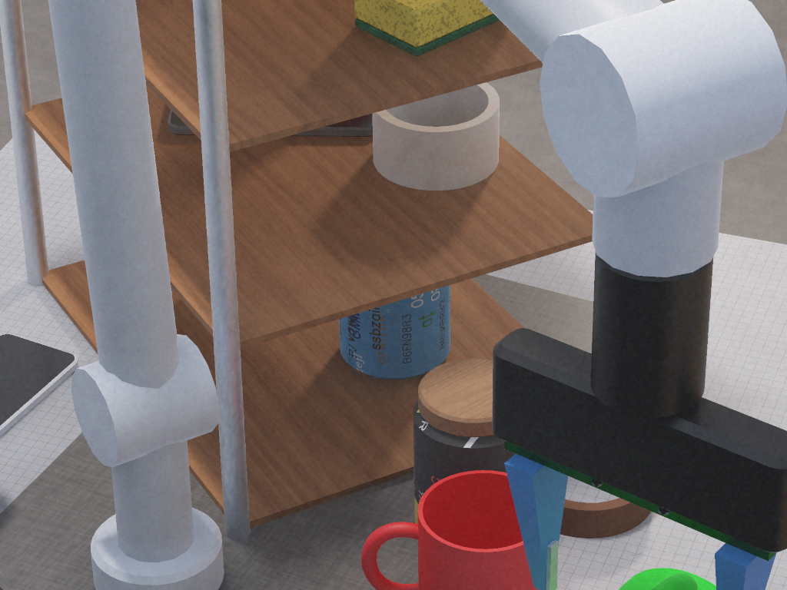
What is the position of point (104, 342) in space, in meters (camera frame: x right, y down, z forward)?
(-0.179, 0.029, 1.574)

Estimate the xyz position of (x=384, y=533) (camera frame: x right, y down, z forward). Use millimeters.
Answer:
(-6, 152, 1618)

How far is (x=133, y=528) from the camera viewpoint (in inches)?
64.68

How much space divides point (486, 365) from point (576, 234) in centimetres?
12.7

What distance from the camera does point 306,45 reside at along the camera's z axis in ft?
5.524

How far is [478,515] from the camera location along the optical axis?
166.5 cm

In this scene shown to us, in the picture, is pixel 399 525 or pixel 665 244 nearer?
pixel 665 244

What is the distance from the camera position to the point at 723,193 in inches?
135.20

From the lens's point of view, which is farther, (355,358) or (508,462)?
(355,358)

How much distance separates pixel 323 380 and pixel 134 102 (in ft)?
1.404

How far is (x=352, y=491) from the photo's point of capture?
69.68 inches

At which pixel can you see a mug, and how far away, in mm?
[463, 522], 1666 mm

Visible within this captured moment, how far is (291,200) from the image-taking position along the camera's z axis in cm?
180.5

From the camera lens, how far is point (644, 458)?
3.526 feet

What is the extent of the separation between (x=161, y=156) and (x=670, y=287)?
89.4 cm

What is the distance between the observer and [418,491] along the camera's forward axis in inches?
67.14

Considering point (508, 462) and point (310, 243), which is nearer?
point (508, 462)

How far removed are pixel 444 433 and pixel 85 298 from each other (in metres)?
0.424
